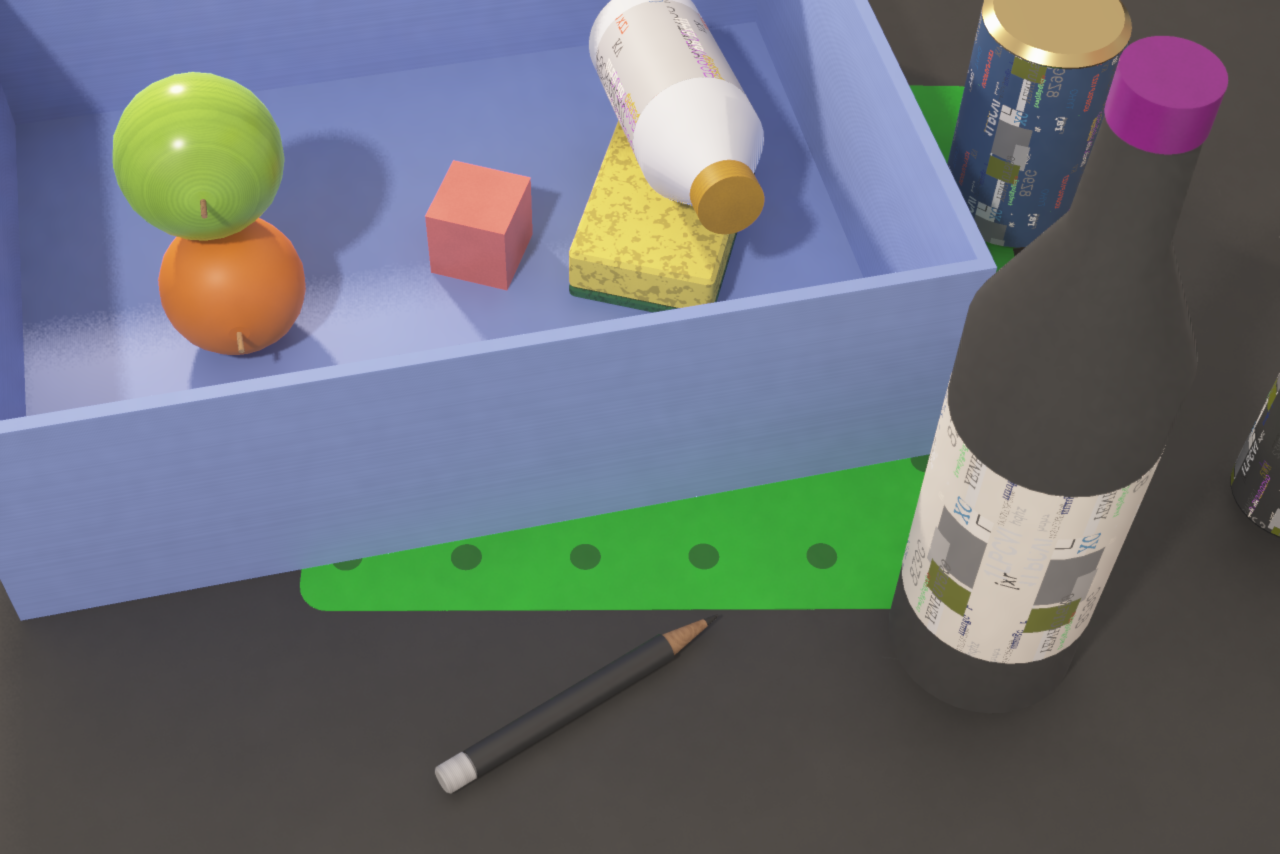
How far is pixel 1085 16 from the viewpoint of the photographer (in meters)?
0.778

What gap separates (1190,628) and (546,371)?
29.0cm

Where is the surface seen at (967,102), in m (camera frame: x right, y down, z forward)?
(0.151, -0.150, 0.816)

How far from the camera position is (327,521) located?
2.350ft

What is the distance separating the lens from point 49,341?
0.806 m

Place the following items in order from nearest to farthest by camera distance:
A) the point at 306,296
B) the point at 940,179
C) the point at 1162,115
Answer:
the point at 1162,115
the point at 940,179
the point at 306,296

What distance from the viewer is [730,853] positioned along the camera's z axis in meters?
0.667

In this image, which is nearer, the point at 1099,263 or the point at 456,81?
the point at 1099,263

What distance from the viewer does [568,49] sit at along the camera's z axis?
3.070 feet

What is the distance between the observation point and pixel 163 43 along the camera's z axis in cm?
87.3

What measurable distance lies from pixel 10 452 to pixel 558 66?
39.7 cm

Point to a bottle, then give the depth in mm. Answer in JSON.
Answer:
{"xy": [681, 109], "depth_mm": 772}

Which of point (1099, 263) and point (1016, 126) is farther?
point (1016, 126)

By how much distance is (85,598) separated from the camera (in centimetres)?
71.9

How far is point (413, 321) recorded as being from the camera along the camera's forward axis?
0.818 m

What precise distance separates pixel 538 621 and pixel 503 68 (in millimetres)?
335

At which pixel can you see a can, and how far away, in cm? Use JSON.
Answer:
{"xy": [1033, 110], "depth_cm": 78.5}

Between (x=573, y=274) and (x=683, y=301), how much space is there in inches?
2.07

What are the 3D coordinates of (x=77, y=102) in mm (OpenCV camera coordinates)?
(-283, -163, 889)
